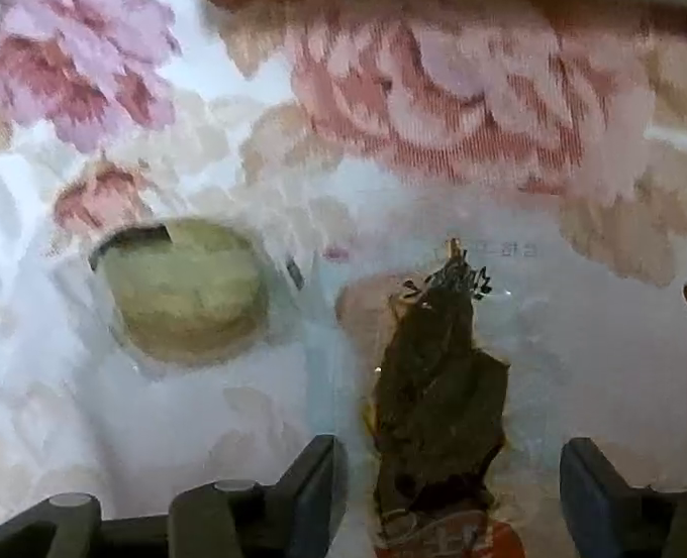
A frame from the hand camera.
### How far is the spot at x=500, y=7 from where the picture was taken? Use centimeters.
27.3 centimetres

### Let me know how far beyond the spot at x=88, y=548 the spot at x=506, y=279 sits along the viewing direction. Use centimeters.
15.6 centimetres

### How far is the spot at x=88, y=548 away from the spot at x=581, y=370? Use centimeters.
16.3 centimetres

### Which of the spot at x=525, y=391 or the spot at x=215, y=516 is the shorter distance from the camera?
the spot at x=215, y=516

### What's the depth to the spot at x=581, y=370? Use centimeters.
21.2 centimetres

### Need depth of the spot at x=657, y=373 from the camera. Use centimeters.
21.0 centimetres

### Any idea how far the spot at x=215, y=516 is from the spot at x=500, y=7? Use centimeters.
23.8 centimetres

